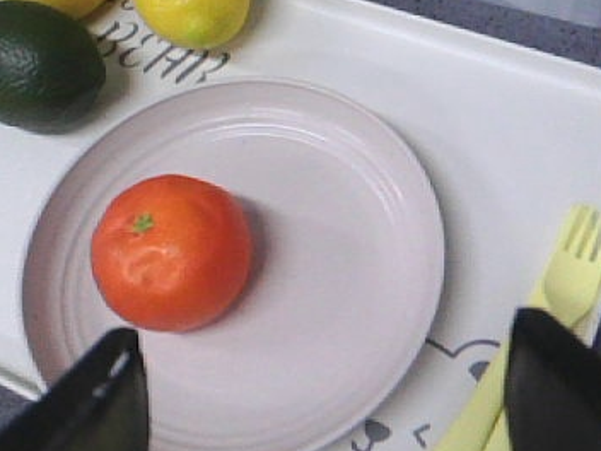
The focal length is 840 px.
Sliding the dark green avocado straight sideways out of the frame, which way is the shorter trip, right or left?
Left
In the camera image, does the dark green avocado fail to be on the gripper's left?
No
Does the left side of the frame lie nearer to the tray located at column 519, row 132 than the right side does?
No
